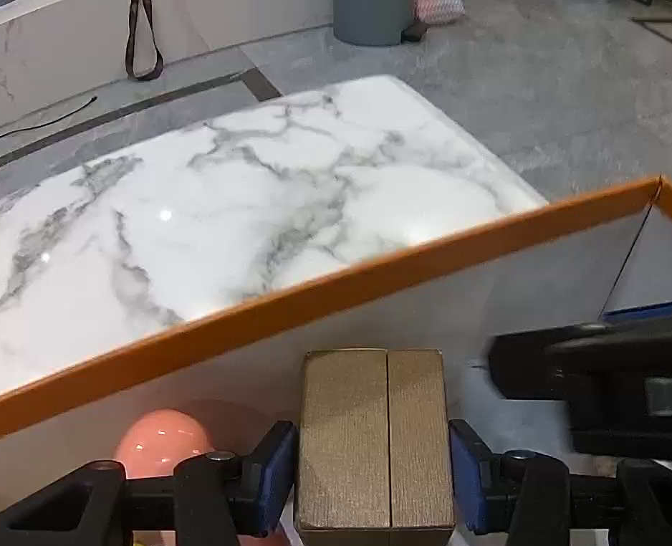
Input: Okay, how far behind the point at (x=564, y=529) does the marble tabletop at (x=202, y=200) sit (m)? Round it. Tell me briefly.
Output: 0.29 m more distance.
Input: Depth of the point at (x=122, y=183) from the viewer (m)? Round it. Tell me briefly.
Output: Close to 0.38 m.
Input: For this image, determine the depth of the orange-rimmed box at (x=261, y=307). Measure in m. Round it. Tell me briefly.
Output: The camera is 0.14 m from the orange-rimmed box at (x=261, y=307).
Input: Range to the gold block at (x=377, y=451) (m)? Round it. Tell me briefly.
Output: 0.13 m.
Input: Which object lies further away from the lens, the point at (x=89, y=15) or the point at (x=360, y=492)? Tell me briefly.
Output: The more distant is the point at (x=89, y=15).
